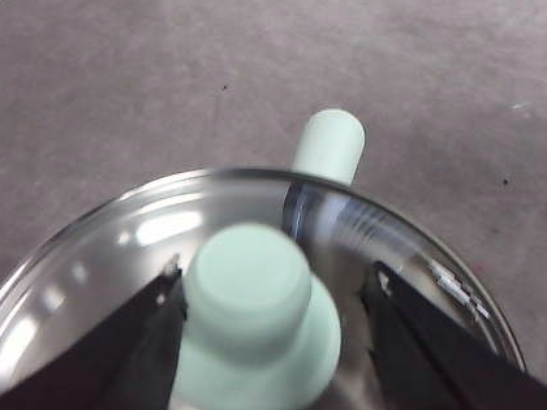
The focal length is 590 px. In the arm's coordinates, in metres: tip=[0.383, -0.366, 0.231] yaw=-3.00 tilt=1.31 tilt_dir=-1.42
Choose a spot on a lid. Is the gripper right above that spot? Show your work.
Lid: at (116, 247)
Spot straight below the gripper: (277, 298)
Gap right in the image ≈ -0.060 m
Gap up in the image ≈ 0.060 m
Image right, in the arm's axes = (cos(yaw), sin(yaw)) = (cos(-3.00), sin(-3.00)) = (-0.990, -0.141)
Image up, in the arm's axes = (-sin(yaw), cos(yaw)) = (0.141, -0.990)
Move = gap right * image right + gap up * image up = -0.060 * (-0.990, -0.141) + 0.060 * (0.141, -0.990) = (0.068, -0.051) m
Goal = tip + move = (0.383, -0.366) + (0.068, -0.051) = (0.451, -0.417) m
Distance to move = sqrt(0.068^2 + (-0.051)^2) = 0.085 m
Lined up (within 0.02 m)? 0.085 >= 0.02, so no
